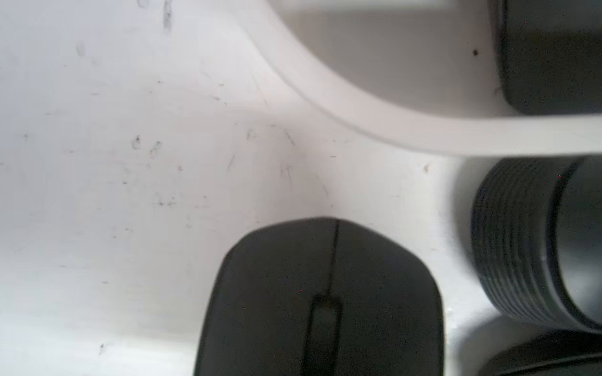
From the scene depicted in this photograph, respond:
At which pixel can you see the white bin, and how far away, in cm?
(394, 127), 5.5 cm

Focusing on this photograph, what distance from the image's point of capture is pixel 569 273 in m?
0.087

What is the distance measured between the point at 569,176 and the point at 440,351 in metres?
0.060

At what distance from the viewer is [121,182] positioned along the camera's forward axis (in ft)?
0.415

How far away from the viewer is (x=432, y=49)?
4.55 inches

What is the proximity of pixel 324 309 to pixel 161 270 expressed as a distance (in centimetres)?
8.4

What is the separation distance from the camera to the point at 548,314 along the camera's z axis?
0.306 ft

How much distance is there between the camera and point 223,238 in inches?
4.90

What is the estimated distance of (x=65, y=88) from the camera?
12.7 centimetres

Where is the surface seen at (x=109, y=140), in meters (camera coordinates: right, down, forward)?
(-0.073, -0.017, 0.126)

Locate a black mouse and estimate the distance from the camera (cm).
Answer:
[319, 332], 6.7 cm

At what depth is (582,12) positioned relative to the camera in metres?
0.083

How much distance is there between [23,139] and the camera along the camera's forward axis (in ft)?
0.421

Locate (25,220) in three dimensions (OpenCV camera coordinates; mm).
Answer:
(-109, 13, 129)

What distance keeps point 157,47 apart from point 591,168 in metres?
0.144

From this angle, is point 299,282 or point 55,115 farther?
point 55,115

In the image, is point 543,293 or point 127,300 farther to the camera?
point 127,300

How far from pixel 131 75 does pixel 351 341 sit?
0.117 metres

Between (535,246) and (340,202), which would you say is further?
(340,202)
